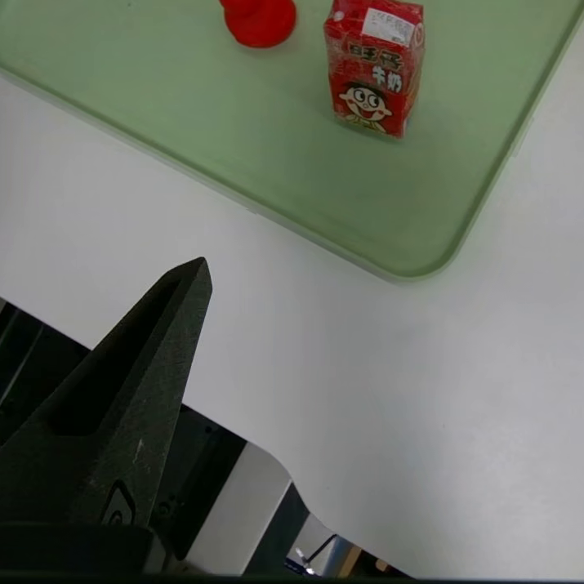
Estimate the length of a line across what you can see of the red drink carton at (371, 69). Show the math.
Physical size ~ 5.2 cm
Endpoints: (329, 69), (421, 69)
Apparent size = 421 - 329 = 92 px
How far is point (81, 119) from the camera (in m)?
0.377
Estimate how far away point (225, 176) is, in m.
0.365
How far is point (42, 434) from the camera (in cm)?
7.3
